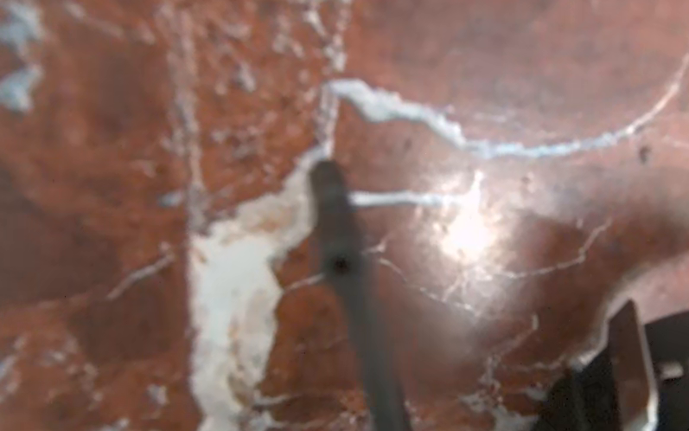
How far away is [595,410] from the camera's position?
3.08 inches

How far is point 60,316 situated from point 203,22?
0.036 m

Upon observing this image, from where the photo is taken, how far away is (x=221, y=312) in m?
0.075

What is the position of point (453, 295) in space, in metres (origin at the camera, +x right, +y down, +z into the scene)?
(0.015, 0.010, 0.078)

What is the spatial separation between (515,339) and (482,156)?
29 mm

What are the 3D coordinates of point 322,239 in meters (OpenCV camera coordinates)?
(-0.002, 0.003, 0.071)

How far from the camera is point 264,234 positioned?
71 mm

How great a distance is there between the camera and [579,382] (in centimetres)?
8.3

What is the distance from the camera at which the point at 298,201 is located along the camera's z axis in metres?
0.069

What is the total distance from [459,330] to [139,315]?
41mm

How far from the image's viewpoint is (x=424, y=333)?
8.1 cm

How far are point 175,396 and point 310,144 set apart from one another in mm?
37

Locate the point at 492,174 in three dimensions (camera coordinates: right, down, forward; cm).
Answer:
(1.9, -0.5, 7.1)

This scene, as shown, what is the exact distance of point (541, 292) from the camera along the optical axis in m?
0.080

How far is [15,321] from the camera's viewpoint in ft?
0.234

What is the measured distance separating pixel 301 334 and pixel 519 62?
0.138ft

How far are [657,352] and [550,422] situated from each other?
0.067 feet

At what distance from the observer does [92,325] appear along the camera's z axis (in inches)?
2.88
